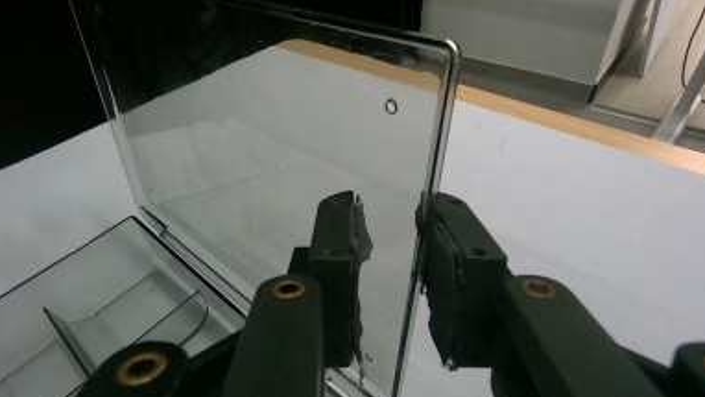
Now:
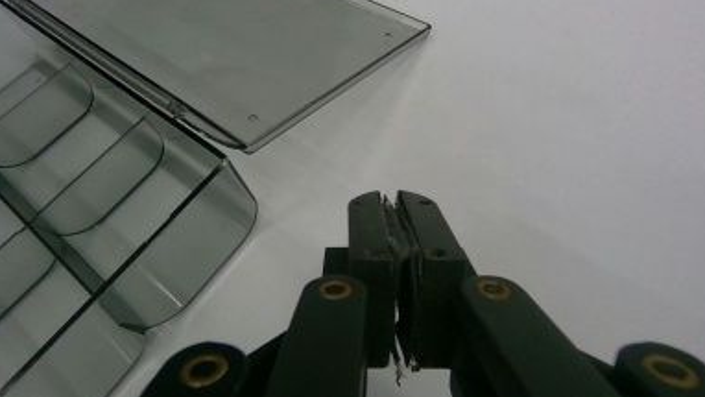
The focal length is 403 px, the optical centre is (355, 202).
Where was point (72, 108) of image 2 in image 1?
[183, 322]
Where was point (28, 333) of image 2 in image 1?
out of view
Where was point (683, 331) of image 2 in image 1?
out of view
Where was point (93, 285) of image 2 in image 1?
out of view
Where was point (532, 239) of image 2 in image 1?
out of view
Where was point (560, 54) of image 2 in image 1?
[636, 305]
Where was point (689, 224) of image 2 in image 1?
out of view
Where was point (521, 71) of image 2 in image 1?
[605, 320]
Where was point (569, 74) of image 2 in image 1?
[651, 327]
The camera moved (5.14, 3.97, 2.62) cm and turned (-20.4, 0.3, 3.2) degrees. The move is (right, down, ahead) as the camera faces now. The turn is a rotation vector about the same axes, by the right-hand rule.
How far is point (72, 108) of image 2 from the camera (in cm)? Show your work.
In image 1: (183, 322)
Lens distortion: small
Corrected for the turn = (183, 322) rotated by (20.4, -0.3, -3.2) degrees = (191, 184)
Disparity in x = 191 − 72 = 119 px
Pixels from centre = 191 − 355 = -164 px
Depth = (focal length × move right − pixels from centre × move ahead) / disparity = (403 × 5.14 − (-164) × 2.62) / 119 = (2071.42 − (-429.68)) / 119 = 2501.1 / 119 = 21.0 cm
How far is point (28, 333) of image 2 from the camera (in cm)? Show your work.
In image 1: out of view, so can't triangulate
Depth by eye ≈ 15.6 cm
